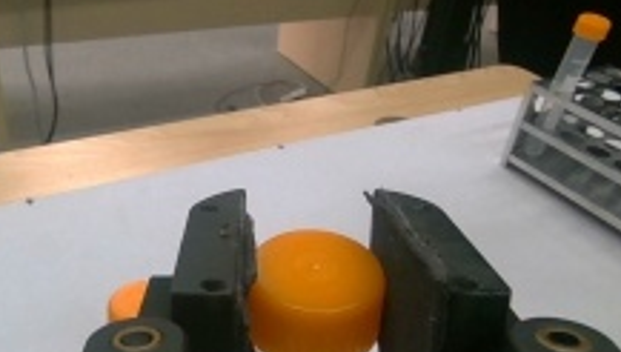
What distance separates the point at (x=442, y=50) from the camera? Round it. Don't use digits.
one hundred sixty-six centimetres
What distance separates the orange-capped tube at (x=313, y=321) from the camera? Round it. Don't use digits.
nine centimetres
What distance separates the point at (x=273, y=70) from the camera? Round it. Don't use digits.
two hundred forty-three centimetres
What distance separates the point at (x=573, y=301) from the camera? Round it. Don't use digits.
thirty-nine centimetres
What distance separates the point at (x=161, y=204) from the camera? Round it. Don't use digits.
forty-two centimetres
What distance separates the point at (x=104, y=187) from the camera? Round it. Don't use digits.
forty-three centimetres
